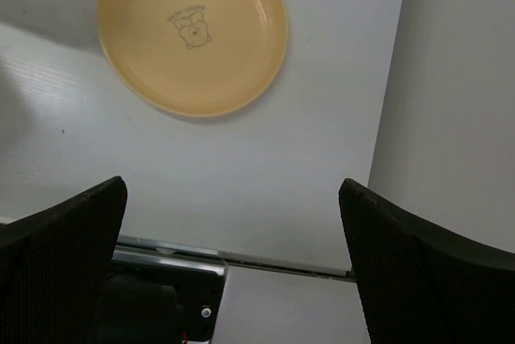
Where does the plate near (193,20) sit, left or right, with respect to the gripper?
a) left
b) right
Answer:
a)
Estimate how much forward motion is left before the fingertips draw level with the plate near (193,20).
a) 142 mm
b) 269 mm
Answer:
b)
